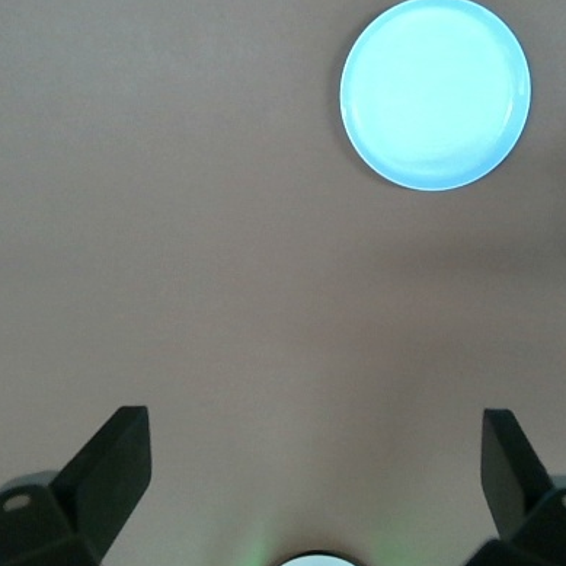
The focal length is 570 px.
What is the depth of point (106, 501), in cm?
12.5
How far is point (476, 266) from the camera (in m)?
0.61
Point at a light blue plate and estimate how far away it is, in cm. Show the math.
Pixel: (435, 86)
Edges: (341, 93), (530, 93)
Size in pixels = 530 - 341 = 189 px
Real size ≈ 18.5 cm
Depth = focal length · real size / size in pixels = 570 · 18.5 / 189 = 55.8 cm
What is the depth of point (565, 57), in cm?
56.0
